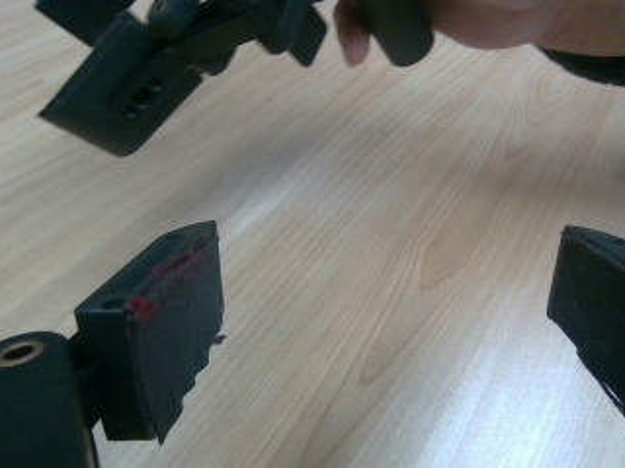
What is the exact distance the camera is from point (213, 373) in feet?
0.61

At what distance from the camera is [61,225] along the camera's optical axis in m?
0.23

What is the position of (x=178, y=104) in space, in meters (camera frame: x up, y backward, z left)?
(0.038, -0.128, 0.039)

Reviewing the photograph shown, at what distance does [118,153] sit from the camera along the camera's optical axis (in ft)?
0.42

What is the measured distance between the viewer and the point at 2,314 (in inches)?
7.79

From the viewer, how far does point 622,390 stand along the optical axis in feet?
0.24

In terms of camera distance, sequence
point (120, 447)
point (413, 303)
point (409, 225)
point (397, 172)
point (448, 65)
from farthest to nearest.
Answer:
point (448, 65) → point (397, 172) → point (409, 225) → point (413, 303) → point (120, 447)

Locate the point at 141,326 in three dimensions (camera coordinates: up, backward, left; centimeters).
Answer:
(-1.4, -6.8, 2.6)

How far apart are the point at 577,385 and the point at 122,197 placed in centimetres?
25.0

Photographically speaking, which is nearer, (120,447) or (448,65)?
(120,447)

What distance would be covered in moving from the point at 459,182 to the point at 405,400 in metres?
0.14

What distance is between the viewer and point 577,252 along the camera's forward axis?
8.6cm

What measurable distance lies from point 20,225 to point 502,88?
335mm

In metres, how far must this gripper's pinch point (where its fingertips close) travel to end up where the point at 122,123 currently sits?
0.08

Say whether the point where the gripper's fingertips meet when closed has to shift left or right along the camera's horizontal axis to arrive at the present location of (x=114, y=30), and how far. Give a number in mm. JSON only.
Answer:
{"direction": "left", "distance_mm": 69}

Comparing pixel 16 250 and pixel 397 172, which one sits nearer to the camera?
pixel 16 250

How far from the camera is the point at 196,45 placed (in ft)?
0.36

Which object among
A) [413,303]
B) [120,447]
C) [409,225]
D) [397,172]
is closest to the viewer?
[120,447]

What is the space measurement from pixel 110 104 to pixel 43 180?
0.513ft

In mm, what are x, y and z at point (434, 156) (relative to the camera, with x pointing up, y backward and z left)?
(51, -274, -81)

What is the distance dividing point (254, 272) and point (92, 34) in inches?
4.90

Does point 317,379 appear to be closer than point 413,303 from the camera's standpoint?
Yes

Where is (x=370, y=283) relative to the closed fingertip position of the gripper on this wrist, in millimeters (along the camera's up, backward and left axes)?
(-18, -103, -10)

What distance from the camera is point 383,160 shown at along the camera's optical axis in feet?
0.88

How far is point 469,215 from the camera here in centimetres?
24.5

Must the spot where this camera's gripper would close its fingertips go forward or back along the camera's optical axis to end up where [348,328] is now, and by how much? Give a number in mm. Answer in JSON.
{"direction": "forward", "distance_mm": 88}
